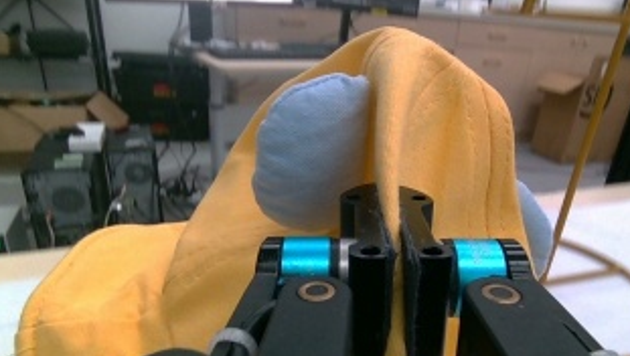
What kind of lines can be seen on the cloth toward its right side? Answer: Curved stitching lines
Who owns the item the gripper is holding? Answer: The photo doesn't show who owns it, so I can't tell.
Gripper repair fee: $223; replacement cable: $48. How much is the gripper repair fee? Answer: $223
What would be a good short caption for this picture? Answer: Robot gripper pinching yellow fabric
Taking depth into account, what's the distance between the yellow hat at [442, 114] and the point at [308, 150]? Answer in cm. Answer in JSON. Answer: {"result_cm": 5}
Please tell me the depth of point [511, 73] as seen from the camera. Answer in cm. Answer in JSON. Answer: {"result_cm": 282}
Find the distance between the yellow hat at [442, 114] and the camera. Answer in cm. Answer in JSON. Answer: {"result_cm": 15}
